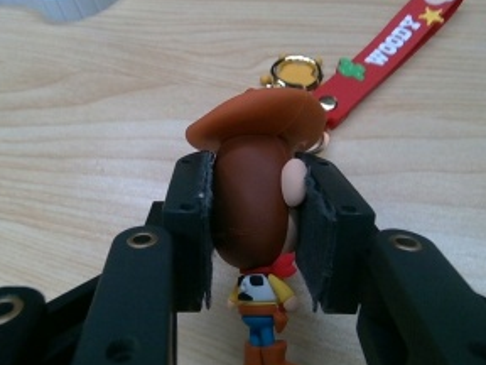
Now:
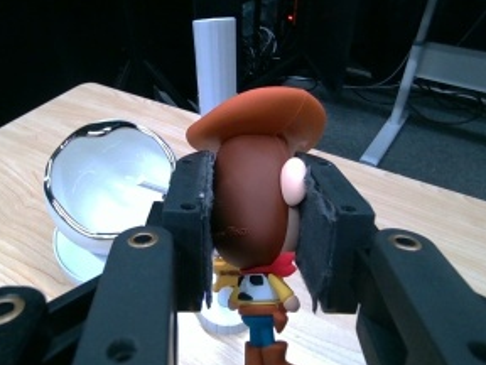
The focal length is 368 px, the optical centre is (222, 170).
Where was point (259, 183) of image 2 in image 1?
moved
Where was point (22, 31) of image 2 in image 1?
out of view
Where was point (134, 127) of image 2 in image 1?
out of view
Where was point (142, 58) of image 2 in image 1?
out of view
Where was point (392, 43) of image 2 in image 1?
out of view
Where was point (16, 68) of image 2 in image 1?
out of view
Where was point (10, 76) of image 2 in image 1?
out of view
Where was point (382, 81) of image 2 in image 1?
out of view
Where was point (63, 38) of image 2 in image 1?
out of view
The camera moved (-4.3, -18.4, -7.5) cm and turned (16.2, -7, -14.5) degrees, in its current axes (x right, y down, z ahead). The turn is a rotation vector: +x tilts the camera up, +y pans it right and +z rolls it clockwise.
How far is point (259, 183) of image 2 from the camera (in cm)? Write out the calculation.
Same point in image 1: it moved, so can't triangulate
Depth by eye ≈ 9.5 cm
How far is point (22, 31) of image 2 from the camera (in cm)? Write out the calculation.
Same point in image 1: out of view, so can't triangulate
Depth by eye ≈ 122.0 cm
